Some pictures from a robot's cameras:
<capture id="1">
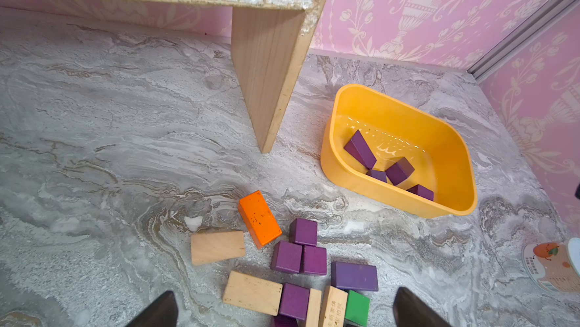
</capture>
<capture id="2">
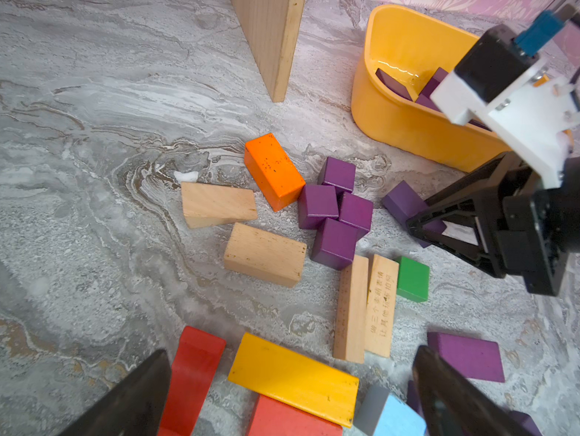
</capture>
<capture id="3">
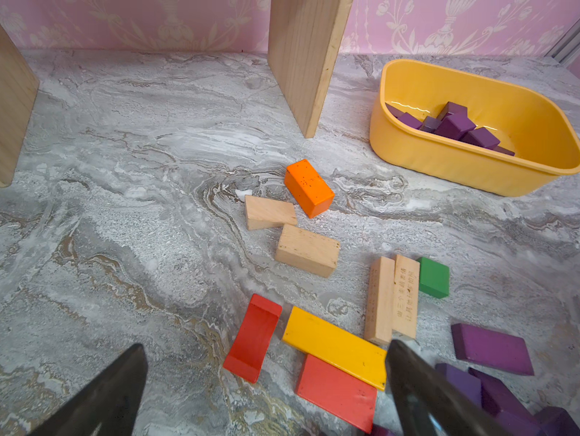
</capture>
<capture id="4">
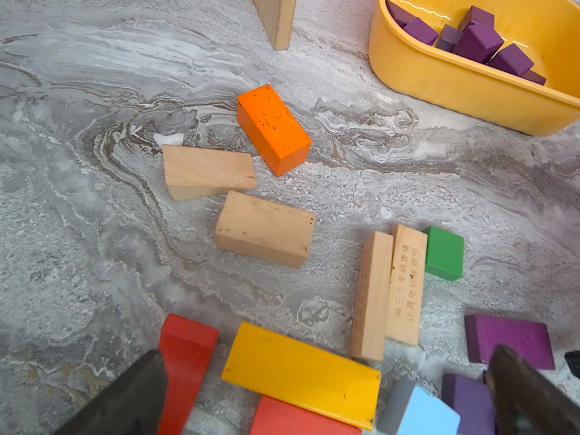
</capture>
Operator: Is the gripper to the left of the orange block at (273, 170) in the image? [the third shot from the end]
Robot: No.
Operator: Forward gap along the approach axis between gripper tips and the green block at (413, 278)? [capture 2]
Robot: Approx. 11 centimetres.
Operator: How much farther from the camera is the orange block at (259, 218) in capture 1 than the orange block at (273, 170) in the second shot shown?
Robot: 5 centimetres.
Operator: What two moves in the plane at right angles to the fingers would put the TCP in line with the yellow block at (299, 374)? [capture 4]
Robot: Left: 2 centimetres, then down: 9 centimetres.
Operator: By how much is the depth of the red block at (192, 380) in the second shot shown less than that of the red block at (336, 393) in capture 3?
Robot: 3 centimetres.
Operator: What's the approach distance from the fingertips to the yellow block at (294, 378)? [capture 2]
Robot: Approx. 4 centimetres.
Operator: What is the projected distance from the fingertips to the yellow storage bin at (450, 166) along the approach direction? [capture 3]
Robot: Approx. 24 centimetres.
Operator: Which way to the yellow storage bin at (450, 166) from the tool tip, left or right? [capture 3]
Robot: Right.
